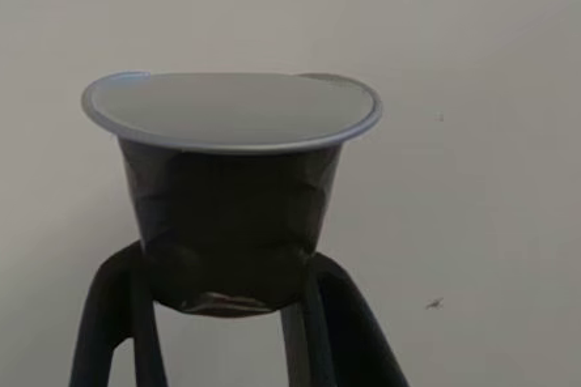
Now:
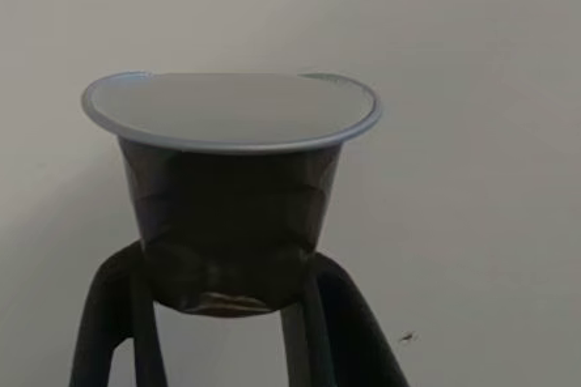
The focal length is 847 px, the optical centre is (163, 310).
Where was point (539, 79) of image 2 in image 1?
[545, 84]
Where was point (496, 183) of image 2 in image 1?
[508, 173]
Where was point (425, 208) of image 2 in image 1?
[446, 193]
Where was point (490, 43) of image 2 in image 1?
[502, 52]
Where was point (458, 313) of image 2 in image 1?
[474, 287]
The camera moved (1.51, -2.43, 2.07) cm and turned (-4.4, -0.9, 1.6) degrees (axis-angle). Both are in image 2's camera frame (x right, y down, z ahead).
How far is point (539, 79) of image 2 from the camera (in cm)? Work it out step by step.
Match in image 1: (545, 84)
Lens distortion: small
With the camera's turn undone = (545, 84) rotated by (4.4, 0.9, -1.6) degrees = (563, 0)
Disparity in y = 0 - 79 = -79 px
Pixels from centre = 0 - 310 = -310 px
Depth = (focal length * move down - pixels from centre * move ahead) / disparity = (847 * (-2.43) - (-310) * 2.07) / (-79) = (-2058.21 - (-641.7)) / (-79) = -1416.51 / (-79) = 17.9 cm
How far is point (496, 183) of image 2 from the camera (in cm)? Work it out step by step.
Match in image 1: (508, 173)
Lens distortion: small
With the camera's turn undone = (508, 173) rotated by (4.4, 0.9, -1.6) degrees = (524, 94)
Disparity in y = 94 - 183 = -89 px
Pixels from centre = 94 - 310 = -216 px
Depth = (focal length * move down - pixels from centre * move ahead) / disparity = (847 * (-2.43) - (-216) * 2.07) / (-89) = (-2058.21 - (-447.12)) / (-89) = -1611.09 / (-89) = 18.1 cm
